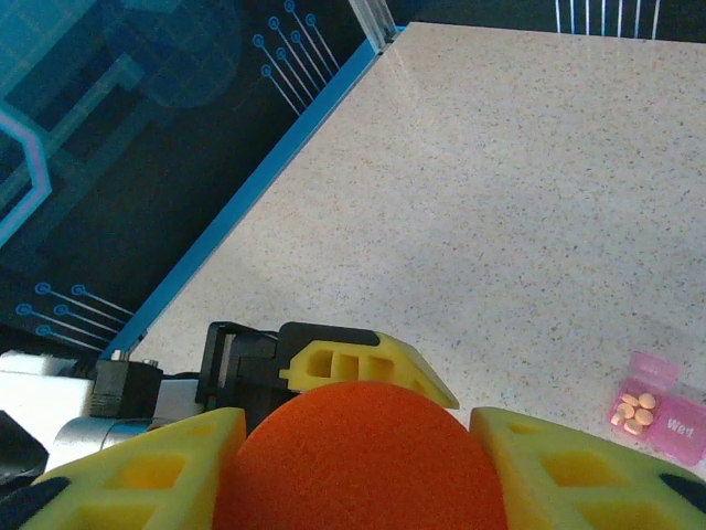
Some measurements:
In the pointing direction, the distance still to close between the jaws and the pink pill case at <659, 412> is 15.9 centimetres.
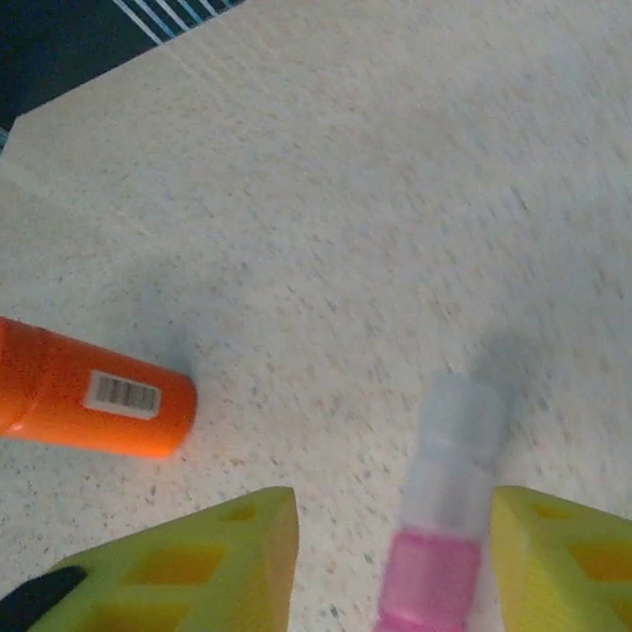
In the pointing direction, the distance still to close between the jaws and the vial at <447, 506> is 7.2 centimetres.
